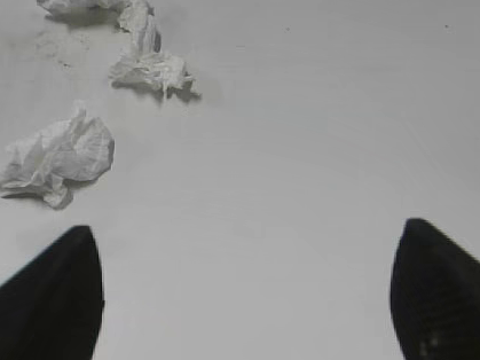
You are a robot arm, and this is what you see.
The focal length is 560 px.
Prompt: After spinning the image half a turn, is the long strung-out wad seen at x=139, y=21 on the right-hand side?
Response: yes

Prompt: Taking horizontal pixel position as a number rising toward the right, does the separate wad seen at x=56, y=155 score lower than the long strung-out wad seen at x=139, y=21?
Response: yes

Prompt: Seen from the wrist camera, if a straight sideways move brings the gripper against the separate wad seen at x=56, y=155, which side of the separate wad seen at x=56, y=155, right or left, gets touched?
Response: right

